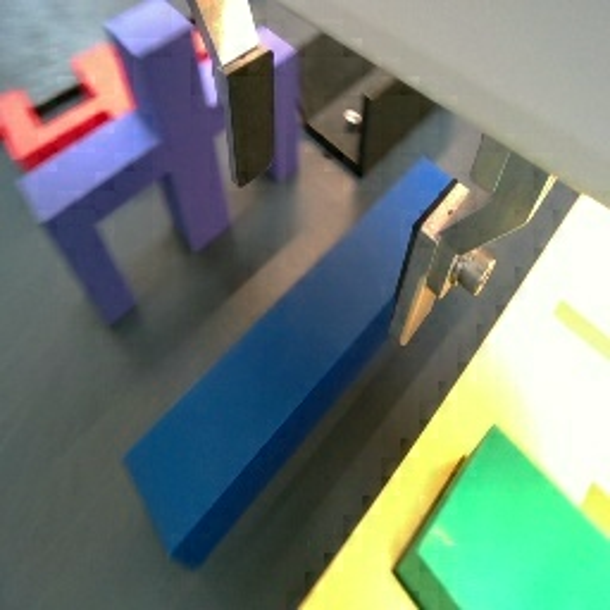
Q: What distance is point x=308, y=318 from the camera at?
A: 6.9 inches.
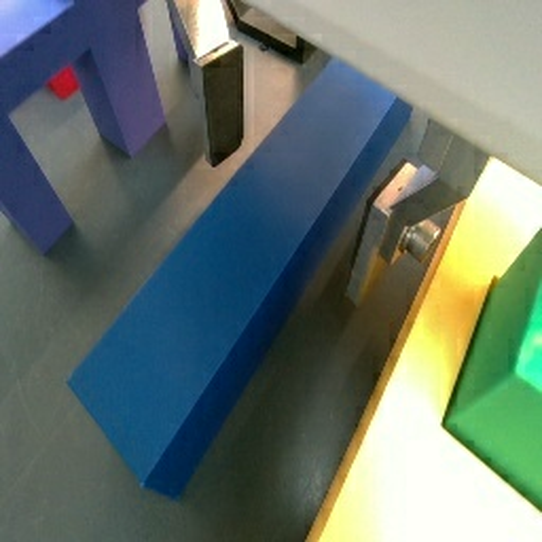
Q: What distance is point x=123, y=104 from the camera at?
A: 6.9 inches.
